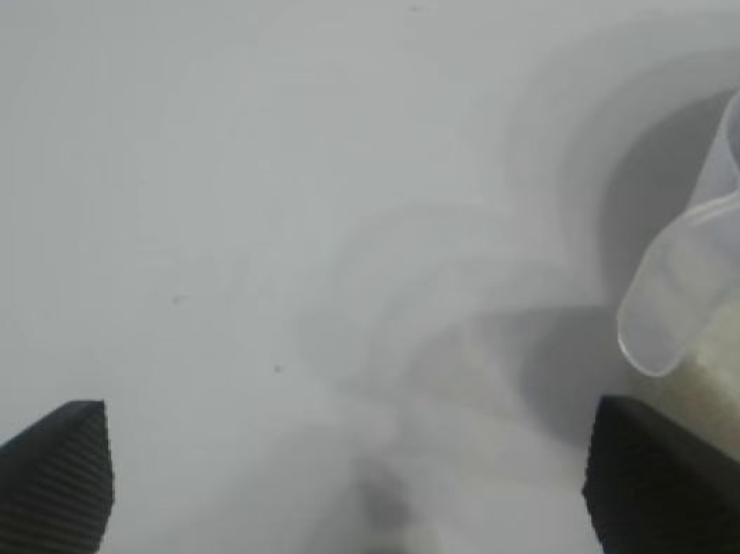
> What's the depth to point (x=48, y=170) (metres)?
0.258
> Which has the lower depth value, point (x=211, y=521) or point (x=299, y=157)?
point (x=211, y=521)
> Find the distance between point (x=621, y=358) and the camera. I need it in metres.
0.219
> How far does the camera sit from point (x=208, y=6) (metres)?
0.323
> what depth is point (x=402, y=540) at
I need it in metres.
0.185
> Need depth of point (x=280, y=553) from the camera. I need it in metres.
0.181
